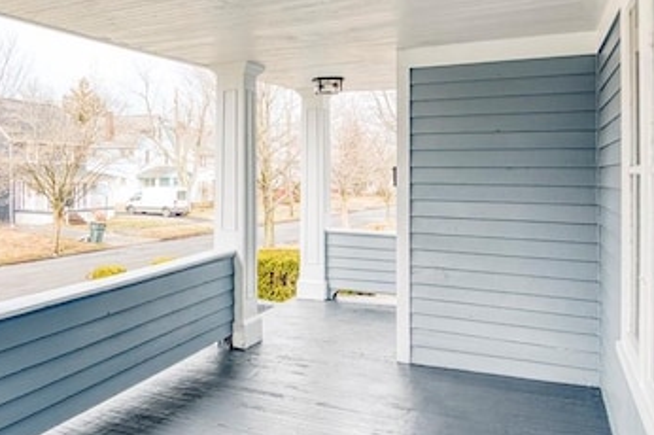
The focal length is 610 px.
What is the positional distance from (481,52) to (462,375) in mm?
2526

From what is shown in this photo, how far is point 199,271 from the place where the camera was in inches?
193

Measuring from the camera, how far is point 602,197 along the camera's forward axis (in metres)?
4.49

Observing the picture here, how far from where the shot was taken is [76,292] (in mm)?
3491

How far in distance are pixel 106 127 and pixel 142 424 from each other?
18.3 ft

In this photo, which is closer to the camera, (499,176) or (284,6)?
(284,6)

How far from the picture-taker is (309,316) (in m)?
6.87

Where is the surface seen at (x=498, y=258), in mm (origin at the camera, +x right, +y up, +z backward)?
(1304, -328, -5037)

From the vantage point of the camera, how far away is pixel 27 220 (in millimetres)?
6218

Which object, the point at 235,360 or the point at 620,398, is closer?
the point at 620,398

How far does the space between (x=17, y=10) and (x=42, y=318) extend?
178 cm

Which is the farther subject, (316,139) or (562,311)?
(316,139)

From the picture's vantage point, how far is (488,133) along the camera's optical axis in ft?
16.6

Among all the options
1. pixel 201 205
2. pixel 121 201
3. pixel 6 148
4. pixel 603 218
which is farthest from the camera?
pixel 201 205

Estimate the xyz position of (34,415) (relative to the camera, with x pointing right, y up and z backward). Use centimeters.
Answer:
(-160, -108, -310)

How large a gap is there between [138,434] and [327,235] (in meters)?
4.59

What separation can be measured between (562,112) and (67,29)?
141 inches

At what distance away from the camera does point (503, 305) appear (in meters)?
5.02

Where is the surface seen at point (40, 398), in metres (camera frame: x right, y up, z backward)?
(-1.58, -1.00, -3.14)

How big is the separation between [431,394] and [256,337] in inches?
71.0

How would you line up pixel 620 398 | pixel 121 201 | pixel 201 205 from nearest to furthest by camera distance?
pixel 620 398
pixel 121 201
pixel 201 205

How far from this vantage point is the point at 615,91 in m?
3.78

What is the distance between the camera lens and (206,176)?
999 centimetres
